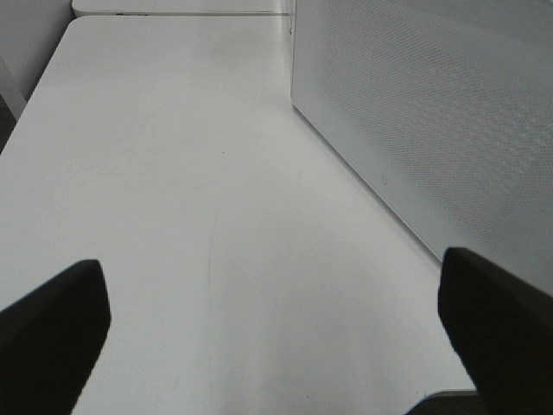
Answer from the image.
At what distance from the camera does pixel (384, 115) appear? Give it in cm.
Maybe 39.0 centimeters.
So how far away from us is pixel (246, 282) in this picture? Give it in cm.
Estimated at 39.3 centimeters.
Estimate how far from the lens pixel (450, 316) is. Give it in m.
It's 0.116 meters away.
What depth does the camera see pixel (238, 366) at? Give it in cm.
Close to 34.5 centimeters.
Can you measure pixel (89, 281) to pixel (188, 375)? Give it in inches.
Somewhere around 10.3 inches.
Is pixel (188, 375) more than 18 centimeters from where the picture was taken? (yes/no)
Yes
